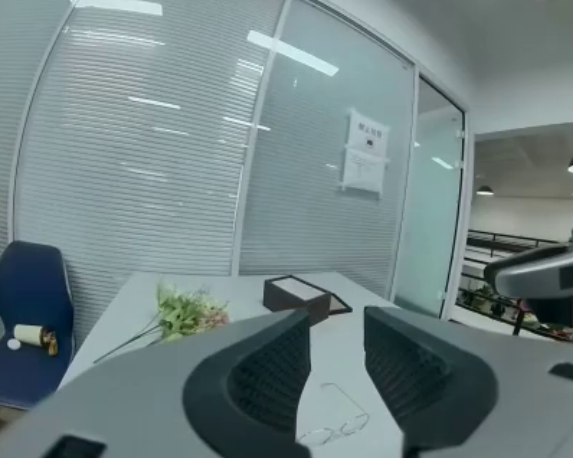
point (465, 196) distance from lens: 1.71 m.
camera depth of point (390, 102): 1.22 m.
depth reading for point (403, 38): 1.18 m.
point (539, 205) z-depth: 2.05 m.
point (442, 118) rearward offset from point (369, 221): 0.25 m.
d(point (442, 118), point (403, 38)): 0.84 m.
